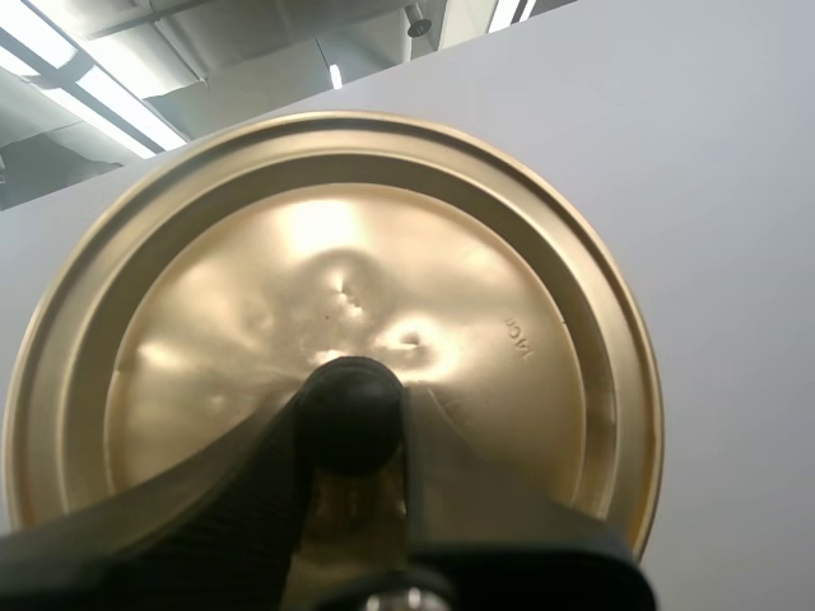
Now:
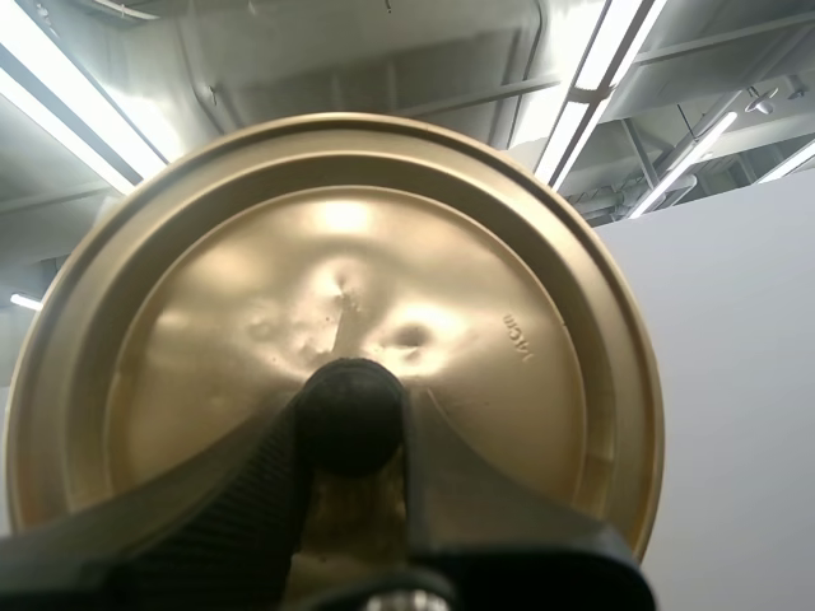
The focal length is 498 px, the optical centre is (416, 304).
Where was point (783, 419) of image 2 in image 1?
[793, 230]
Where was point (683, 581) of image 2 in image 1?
[679, 416]
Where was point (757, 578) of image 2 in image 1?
[756, 403]
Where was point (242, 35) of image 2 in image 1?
out of view
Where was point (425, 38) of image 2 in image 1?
out of view
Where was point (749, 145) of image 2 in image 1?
out of view
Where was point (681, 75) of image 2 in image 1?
out of view
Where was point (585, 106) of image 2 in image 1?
out of view
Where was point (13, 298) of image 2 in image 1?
out of view
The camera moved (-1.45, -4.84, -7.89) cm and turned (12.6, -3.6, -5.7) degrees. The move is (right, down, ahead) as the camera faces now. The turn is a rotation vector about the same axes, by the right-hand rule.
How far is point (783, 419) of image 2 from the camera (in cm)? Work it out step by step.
Same point in image 1: (793, 230)
Lens distortion: small
Without the rotation = (793, 230) rotated by (-12.6, 3.6, 5.7) degrees = (845, 380)
Shift in x = 845 − 783 = 62 px
Pixels from centre = 845 − 416 = 429 px
Depth = (focal length × move right − pixels from centre × move ahead) ÷ shift = (498 × (-1.45) − 429 × (-7.89)) ÷ 62 = (-722.1 − (-3384.81)) ÷ 62 = 2662.71 ÷ 62 = 42.9 cm
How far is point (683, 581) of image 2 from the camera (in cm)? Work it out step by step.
Same point in image 1: (679, 416)
Lens distortion: small
Without the rotation = (679, 416) rotated by (-12.6, 3.6, 5.7) degrees = (726, 578)
Shift in x = 726 − 683 = 43 px
Pixels from centre = 726 − 416 = 310 px
Depth = (focal length × move right − pixels from centre × move ahead) ÷ shift = (498 × (-1.45) − 310 × (-7.89)) ÷ 43 = (-722.1 − (-2445.9)) ÷ 43 = 1723.8 ÷ 43 = 40.1 cm
